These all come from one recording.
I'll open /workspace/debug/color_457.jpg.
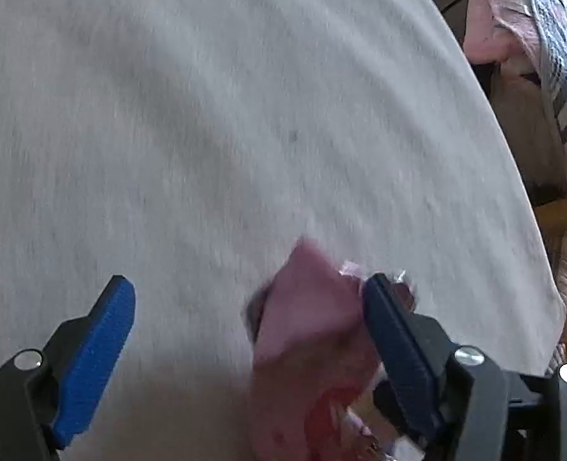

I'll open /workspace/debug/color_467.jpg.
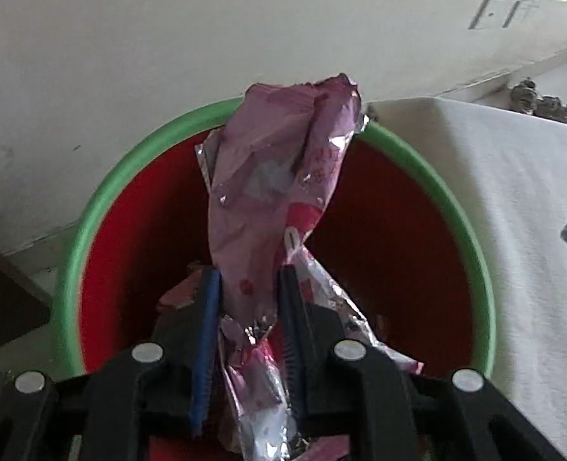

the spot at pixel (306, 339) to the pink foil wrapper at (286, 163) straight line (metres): 0.059
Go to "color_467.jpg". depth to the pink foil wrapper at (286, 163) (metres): 0.123
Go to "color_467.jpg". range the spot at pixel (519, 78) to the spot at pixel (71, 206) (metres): 1.373
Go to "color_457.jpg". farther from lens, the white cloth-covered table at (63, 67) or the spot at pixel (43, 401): white cloth-covered table at (63, 67)
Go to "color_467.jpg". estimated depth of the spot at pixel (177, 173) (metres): 0.233
